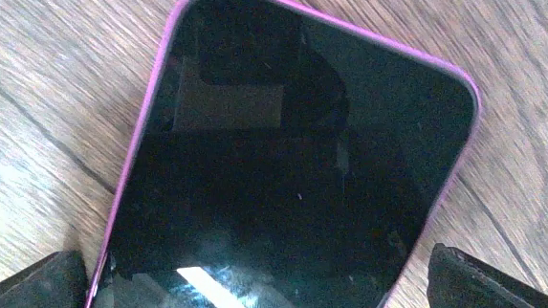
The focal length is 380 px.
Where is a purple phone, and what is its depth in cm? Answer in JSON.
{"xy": [299, 141], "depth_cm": 8.4}
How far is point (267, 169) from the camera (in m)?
0.09
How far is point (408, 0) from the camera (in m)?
0.08
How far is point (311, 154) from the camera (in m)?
0.09
